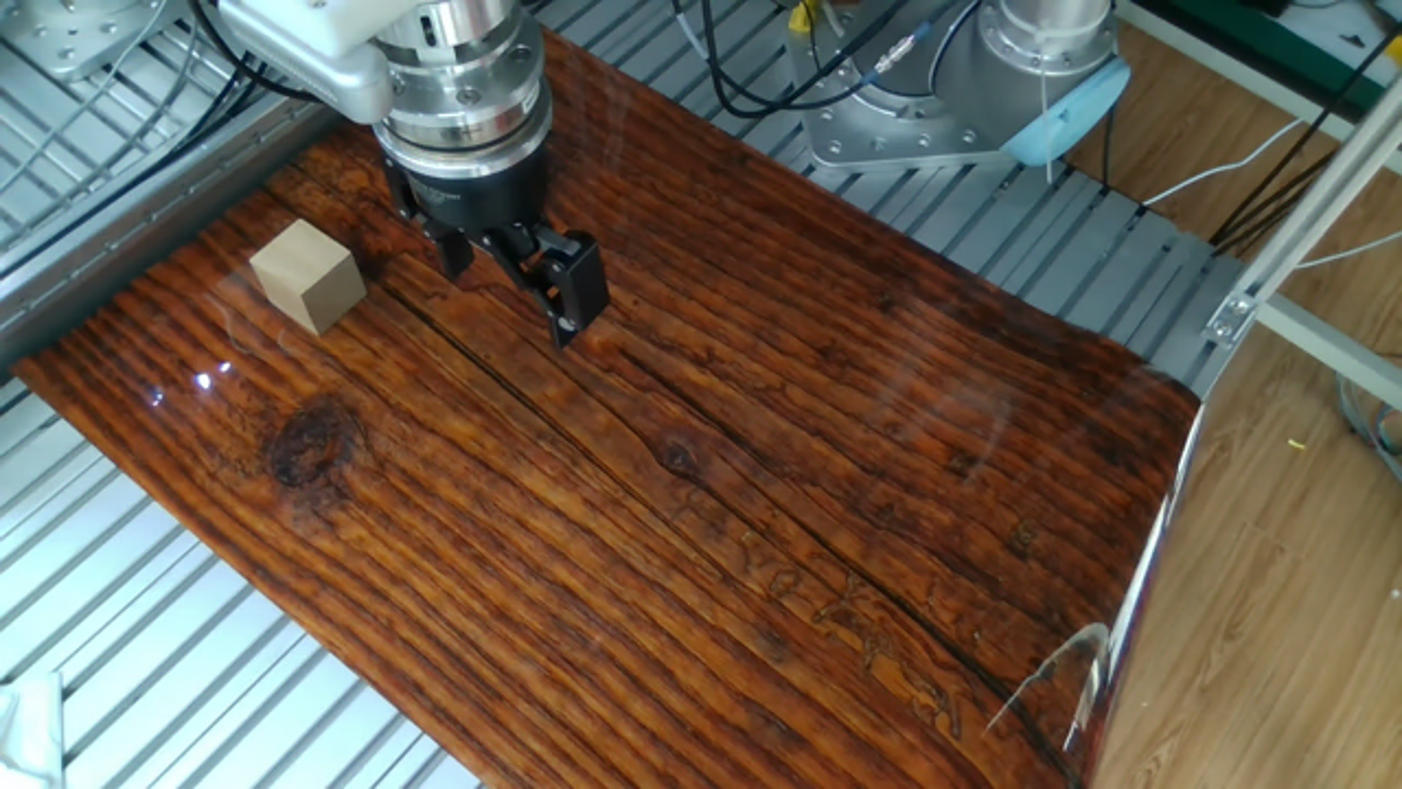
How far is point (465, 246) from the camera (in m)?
0.649
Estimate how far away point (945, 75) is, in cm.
91.3
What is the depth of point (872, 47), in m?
0.968
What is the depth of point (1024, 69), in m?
0.832
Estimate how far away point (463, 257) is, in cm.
65.3
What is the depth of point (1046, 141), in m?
0.868
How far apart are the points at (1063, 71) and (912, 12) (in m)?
0.157
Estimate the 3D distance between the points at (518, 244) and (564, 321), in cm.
6.3
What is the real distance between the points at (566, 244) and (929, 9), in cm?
52.5
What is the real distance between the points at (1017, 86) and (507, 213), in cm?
51.6
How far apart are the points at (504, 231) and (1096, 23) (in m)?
0.521
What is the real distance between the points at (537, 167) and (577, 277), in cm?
6.2
